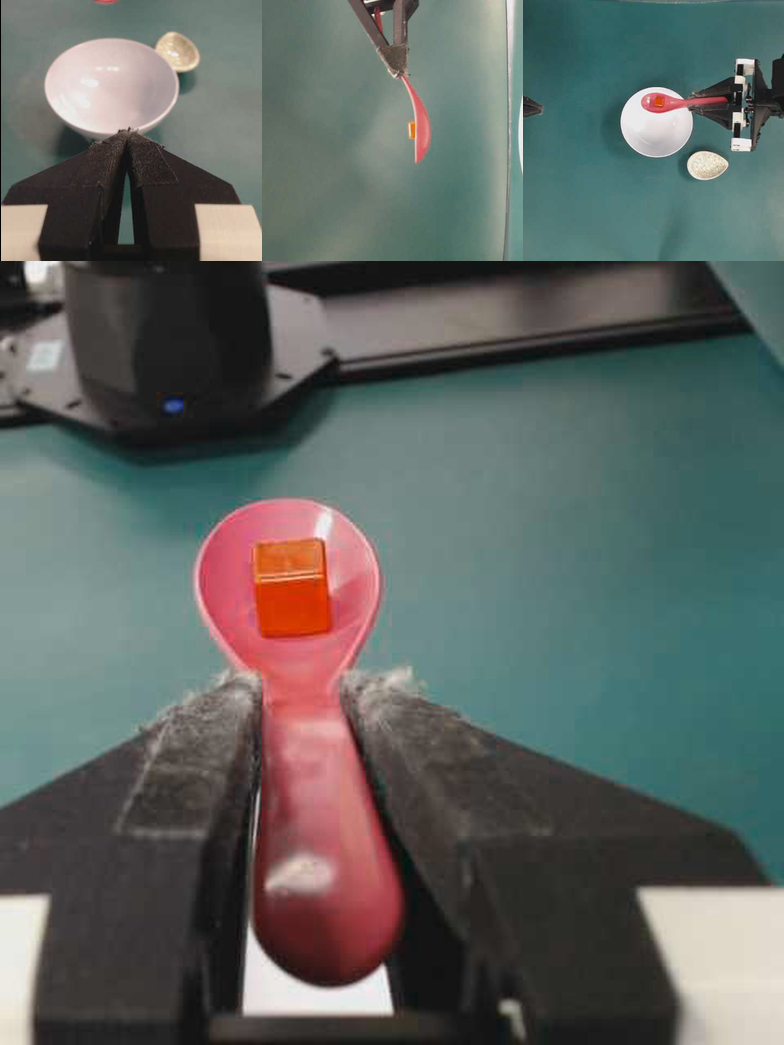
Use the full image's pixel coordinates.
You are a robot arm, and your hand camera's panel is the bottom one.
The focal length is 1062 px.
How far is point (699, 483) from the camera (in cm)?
56.0
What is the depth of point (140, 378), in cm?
60.8
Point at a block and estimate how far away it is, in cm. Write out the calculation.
Pixel: (292, 583)
Edge pixels: (255, 592), (328, 585)
Span in pixels = √((328 - 255)² + (592 - 585)²) = 73 px
Real span ≈ 1.3 cm
Depth = focal length · real span / span in pixels = 1062 · 1.3 / 73 = 18.9 cm
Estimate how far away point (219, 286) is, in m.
0.585
